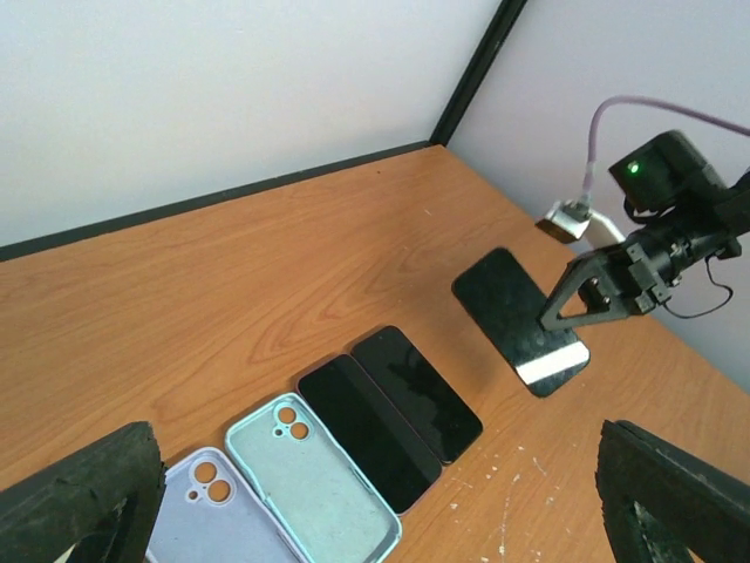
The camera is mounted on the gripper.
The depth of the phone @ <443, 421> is 44.8 centimeters.
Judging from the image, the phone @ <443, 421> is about 14.3 centimeters long.
